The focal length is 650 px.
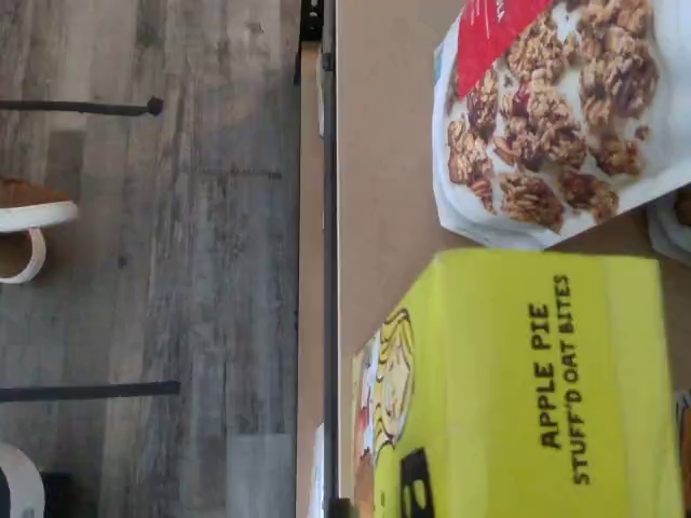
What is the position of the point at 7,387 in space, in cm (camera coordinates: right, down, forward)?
(-50.2, 16.9, 94.7)

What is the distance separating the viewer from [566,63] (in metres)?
0.208

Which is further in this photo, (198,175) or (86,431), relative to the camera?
(198,175)

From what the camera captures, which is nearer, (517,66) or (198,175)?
(517,66)

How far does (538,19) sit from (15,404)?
3.112 ft

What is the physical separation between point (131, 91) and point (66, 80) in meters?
0.108

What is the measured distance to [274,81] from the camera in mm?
1148

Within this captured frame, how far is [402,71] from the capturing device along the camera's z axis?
1.064 feet

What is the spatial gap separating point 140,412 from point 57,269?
0.848 feet

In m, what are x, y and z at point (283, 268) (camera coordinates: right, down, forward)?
(-0.115, -0.004, 1.049)

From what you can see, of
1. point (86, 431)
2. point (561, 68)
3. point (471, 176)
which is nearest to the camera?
point (561, 68)

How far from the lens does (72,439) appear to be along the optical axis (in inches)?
36.90

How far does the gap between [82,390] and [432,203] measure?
81.1 cm

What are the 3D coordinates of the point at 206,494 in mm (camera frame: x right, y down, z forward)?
(-212, 320, 936)

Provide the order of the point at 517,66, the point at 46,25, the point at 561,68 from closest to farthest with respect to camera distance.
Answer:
the point at 561,68 < the point at 517,66 < the point at 46,25

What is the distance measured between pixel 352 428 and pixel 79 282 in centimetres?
85.4

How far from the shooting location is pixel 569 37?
206 millimetres

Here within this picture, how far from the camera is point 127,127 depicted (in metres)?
1.090

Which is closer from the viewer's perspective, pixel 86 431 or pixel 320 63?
pixel 86 431

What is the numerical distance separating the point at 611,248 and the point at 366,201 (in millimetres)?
119

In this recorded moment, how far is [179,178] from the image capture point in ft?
3.522

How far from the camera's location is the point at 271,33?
1177 mm

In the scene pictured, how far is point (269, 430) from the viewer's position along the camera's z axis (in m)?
0.973
